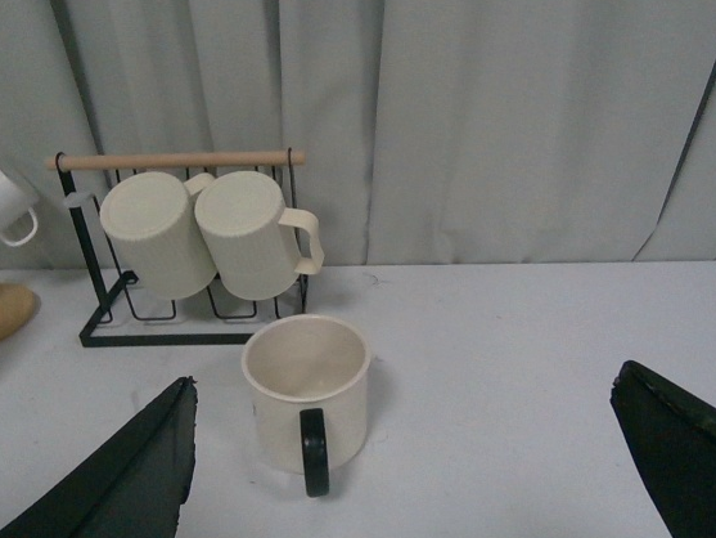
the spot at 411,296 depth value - 58.2 cm.
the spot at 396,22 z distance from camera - 45.4 cm.
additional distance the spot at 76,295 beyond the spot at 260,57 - 11.3 cm.
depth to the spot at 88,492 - 6.9 cm.
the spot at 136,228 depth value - 40.7 cm.
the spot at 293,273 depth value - 47.6 cm.
